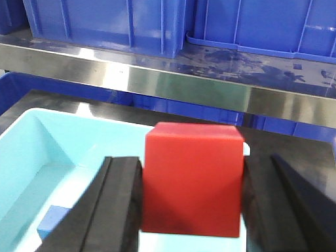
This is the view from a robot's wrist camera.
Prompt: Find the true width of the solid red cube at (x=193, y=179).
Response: About 3.3 cm.

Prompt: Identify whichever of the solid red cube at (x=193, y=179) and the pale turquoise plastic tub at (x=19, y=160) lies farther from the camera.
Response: The pale turquoise plastic tub is the more distant one.

